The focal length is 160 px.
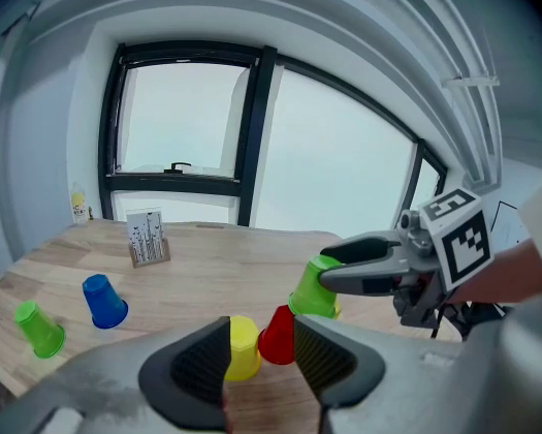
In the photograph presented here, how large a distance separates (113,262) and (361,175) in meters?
1.56

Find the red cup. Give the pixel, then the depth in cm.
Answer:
[279,338], 17.5 cm

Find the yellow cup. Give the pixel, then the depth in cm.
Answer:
(240, 347), 13.2 cm

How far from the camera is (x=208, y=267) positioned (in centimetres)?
37.9

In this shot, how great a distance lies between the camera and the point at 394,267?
0.422 ft

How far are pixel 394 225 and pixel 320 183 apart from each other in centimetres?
105.2

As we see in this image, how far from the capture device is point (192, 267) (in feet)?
1.19

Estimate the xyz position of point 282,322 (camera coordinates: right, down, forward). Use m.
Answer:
(0.017, 0.140, 0.179)

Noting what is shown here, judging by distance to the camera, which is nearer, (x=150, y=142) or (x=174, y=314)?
(x=174, y=314)

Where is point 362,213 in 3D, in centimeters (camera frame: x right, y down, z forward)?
(82.7, -4.8, 131.9)

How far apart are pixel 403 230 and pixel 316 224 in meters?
1.08

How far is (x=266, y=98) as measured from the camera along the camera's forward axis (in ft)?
2.60

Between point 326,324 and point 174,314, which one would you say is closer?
point 326,324

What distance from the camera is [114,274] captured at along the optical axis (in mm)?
255

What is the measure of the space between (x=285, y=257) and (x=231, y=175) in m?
0.67

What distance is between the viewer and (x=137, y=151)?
76.4 cm

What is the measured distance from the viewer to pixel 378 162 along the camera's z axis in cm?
121.2

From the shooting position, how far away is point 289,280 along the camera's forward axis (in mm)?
389

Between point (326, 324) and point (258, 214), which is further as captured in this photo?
point (258, 214)
